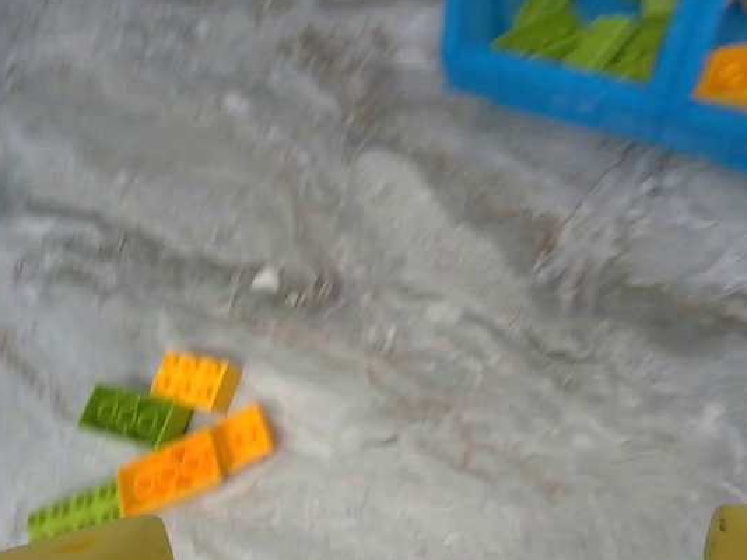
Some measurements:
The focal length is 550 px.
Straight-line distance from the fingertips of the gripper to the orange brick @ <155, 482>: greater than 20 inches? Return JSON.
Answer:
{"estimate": false}
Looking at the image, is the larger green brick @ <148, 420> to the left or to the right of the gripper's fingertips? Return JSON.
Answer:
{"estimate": "left"}
